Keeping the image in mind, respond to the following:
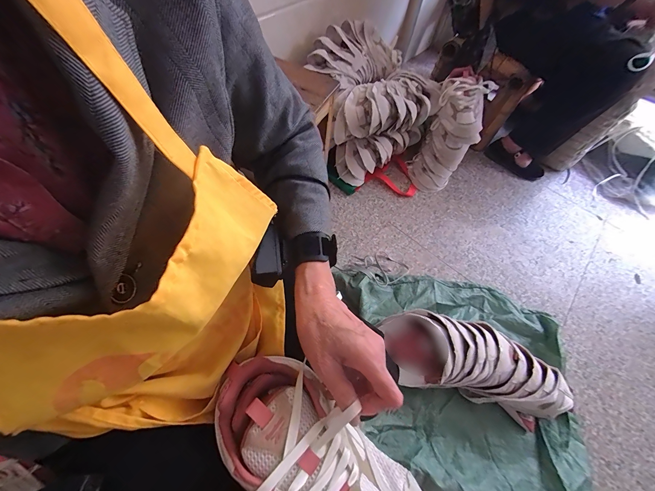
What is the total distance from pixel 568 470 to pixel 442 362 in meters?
0.331

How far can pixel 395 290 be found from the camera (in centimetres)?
77.9

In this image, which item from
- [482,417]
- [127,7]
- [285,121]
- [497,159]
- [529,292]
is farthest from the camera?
[497,159]

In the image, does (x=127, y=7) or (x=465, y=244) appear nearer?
(x=127, y=7)

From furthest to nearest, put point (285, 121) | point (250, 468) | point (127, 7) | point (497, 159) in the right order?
point (497, 159) → point (285, 121) → point (250, 468) → point (127, 7)

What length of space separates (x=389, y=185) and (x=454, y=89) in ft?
1.059

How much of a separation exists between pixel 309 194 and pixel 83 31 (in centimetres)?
20.2

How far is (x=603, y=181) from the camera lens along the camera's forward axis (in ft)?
3.110

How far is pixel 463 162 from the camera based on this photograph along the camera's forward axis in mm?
1017

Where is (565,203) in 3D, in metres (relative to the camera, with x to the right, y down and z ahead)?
(0.787, -0.138, 0.919)

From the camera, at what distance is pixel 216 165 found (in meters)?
0.197

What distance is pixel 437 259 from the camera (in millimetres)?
824

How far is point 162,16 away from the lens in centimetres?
15.8

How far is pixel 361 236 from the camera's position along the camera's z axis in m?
0.852

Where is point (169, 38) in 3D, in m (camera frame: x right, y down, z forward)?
(-0.094, -0.123, 0.165)

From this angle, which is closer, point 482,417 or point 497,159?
point 482,417

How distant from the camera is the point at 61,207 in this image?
0.514 ft

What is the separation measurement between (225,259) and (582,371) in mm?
898

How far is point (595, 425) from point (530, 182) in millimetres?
705

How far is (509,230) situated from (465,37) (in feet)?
1.927

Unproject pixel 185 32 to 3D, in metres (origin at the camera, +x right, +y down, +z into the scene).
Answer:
(-0.085, -0.128, 0.166)

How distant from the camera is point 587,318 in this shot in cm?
74.8

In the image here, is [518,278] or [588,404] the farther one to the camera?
[518,278]
